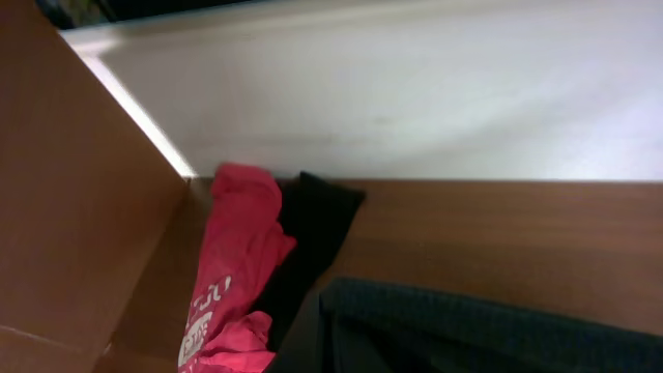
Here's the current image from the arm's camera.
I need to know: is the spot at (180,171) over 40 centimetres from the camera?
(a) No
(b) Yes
b
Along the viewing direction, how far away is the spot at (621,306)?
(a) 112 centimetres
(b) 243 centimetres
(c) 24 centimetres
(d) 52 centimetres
d
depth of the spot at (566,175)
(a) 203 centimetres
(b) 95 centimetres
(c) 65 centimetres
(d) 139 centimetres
c
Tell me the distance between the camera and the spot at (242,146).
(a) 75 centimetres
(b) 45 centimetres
a
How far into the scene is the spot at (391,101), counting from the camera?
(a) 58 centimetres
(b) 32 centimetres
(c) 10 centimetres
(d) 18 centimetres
a
